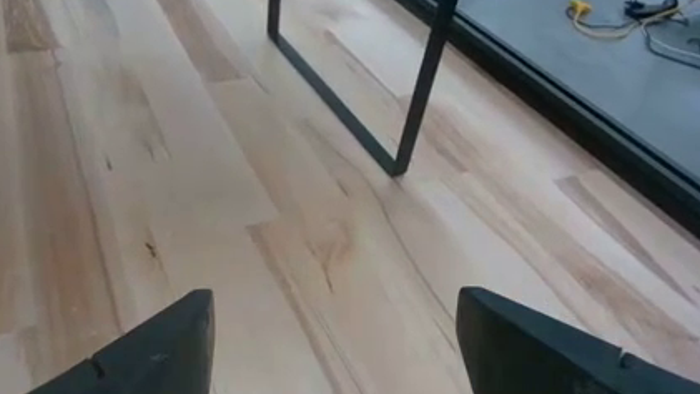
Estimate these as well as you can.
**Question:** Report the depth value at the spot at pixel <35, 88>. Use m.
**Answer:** 0.356 m

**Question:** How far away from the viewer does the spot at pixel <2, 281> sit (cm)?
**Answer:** 23.8 cm

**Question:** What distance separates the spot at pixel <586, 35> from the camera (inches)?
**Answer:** 105.0 in

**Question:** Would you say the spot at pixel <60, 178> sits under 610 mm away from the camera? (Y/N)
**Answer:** Y

